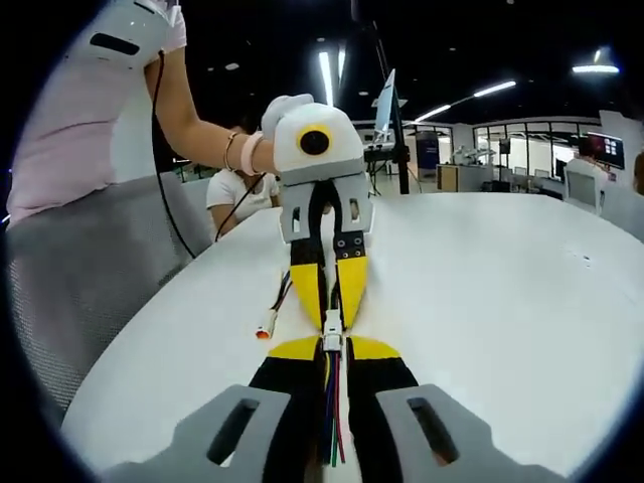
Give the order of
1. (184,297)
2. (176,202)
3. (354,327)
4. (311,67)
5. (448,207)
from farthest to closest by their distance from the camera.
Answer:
(311,67) → (448,207) → (176,202) → (184,297) → (354,327)

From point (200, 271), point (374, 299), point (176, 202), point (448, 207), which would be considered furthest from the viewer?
point (448, 207)

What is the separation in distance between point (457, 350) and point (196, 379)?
16.3cm

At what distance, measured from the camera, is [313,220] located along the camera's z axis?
180 millimetres

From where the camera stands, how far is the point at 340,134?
146 millimetres

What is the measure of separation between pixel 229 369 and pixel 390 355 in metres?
0.098

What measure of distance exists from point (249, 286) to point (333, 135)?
0.163m

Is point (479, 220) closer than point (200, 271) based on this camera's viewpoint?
No

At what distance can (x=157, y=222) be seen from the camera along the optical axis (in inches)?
10.51

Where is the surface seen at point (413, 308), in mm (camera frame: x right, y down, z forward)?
(63, 47, 147)

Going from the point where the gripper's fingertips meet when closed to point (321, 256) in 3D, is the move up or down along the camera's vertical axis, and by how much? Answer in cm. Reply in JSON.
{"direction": "up", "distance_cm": 4.8}

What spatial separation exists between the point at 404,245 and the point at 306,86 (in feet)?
14.270

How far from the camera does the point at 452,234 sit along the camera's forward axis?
0.269 metres

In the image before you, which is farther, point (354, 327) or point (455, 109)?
point (455, 109)

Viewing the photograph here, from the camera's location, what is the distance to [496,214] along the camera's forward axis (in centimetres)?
34.0

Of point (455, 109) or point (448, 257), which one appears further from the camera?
point (455, 109)

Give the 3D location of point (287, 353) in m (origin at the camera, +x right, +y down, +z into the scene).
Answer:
(-0.019, 0.049, 0.087)

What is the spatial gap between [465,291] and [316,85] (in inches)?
176.31

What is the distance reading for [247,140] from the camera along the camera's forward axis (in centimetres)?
25.4

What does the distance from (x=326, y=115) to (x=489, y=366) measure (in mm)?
201

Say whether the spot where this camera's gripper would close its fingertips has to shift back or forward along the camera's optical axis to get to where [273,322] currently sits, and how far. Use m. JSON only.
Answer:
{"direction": "forward", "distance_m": 0.020}

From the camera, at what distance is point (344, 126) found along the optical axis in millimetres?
143

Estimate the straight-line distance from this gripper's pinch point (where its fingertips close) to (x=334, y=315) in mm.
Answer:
15

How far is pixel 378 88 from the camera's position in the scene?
368.5cm

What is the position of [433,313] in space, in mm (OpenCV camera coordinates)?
(76, 49, 136)

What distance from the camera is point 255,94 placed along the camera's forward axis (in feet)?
10.238

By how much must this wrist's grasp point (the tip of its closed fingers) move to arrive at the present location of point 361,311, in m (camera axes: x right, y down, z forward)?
(0.013, -0.006, 0.025)
